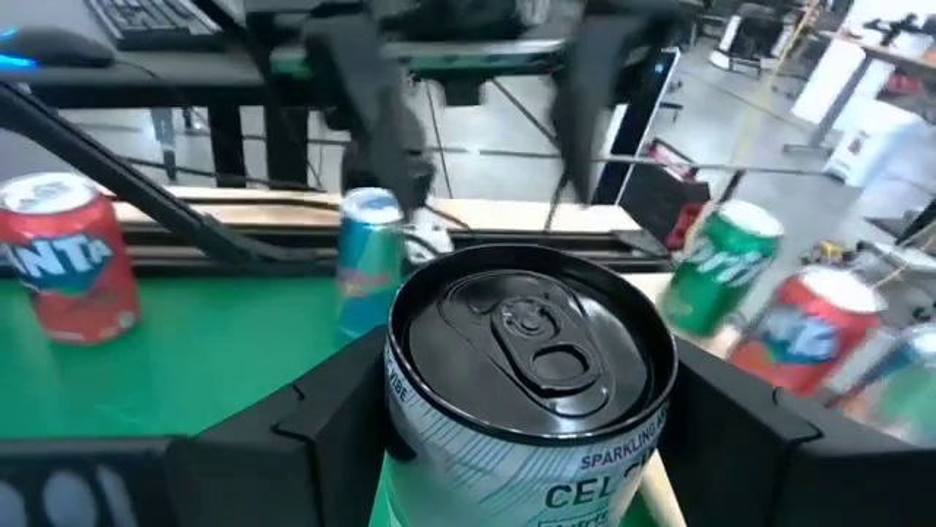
- How far is the glossy metal can from the end effector fingertips?
- 1.1 inches.
